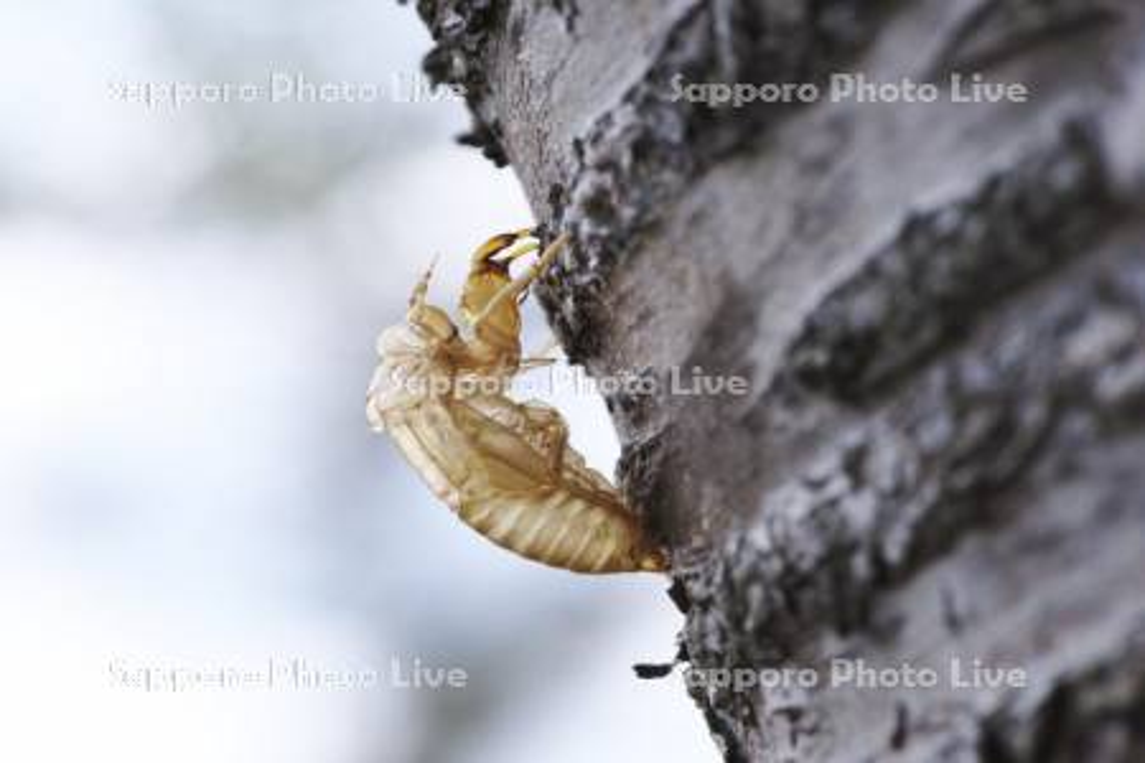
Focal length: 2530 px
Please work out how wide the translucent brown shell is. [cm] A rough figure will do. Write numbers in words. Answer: One centimetre
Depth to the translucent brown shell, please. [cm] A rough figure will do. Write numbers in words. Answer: Twenty centimetres
